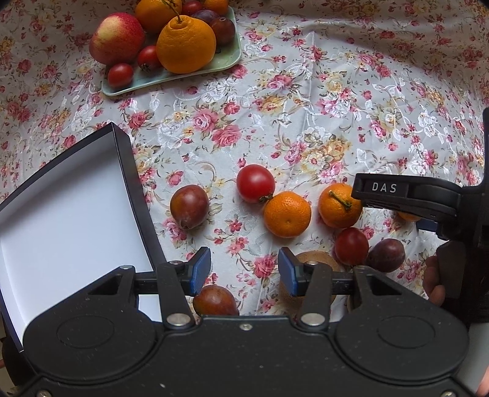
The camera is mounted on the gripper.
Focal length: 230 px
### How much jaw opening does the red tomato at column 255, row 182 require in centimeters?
~3.3 centimeters

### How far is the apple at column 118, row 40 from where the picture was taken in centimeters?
~18.3 centimeters

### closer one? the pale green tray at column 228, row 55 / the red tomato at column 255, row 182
The red tomato

